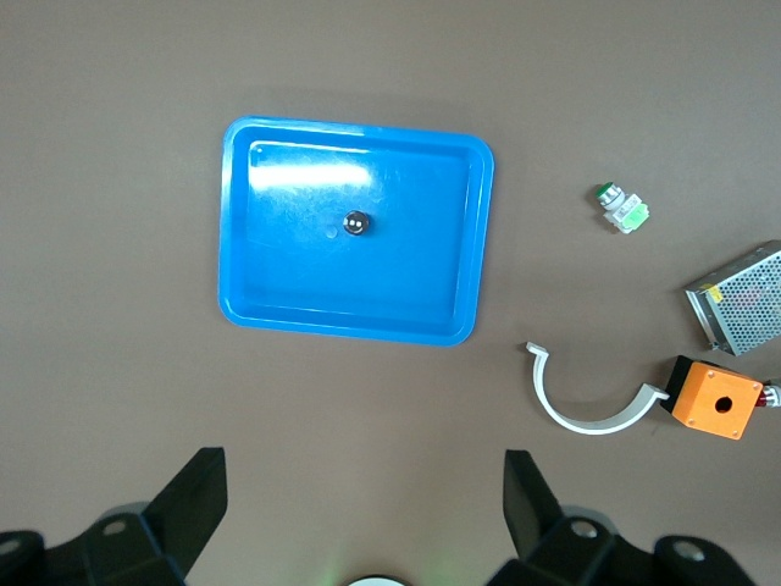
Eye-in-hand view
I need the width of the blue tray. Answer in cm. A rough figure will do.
Around 33 centimeters, I'd say.
